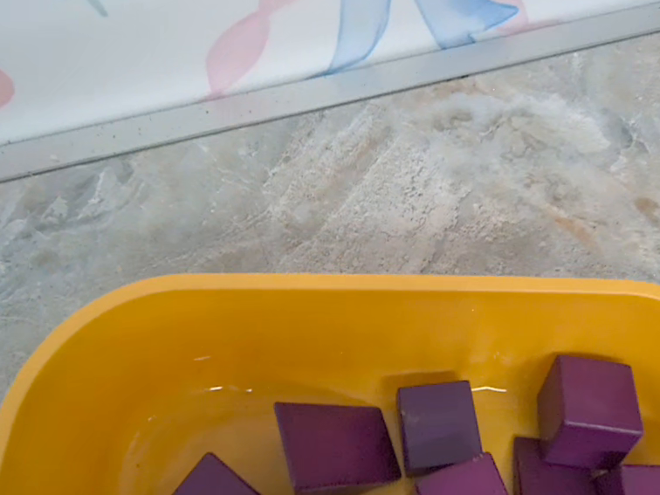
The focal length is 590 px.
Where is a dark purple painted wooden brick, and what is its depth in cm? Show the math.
Location: (590, 423)
Endpoints: (585, 467), (596, 359)
Size in the image = sqrt((596 - 585)^2 + (467 - 359)^2) = 109 px
Actual size: about 3.9 cm
Distance = focal length * actual size / size in the image = 590 * 3.9 / 109 = 21.1 cm
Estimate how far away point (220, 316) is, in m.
0.20
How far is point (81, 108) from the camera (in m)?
0.31
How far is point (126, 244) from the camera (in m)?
0.27
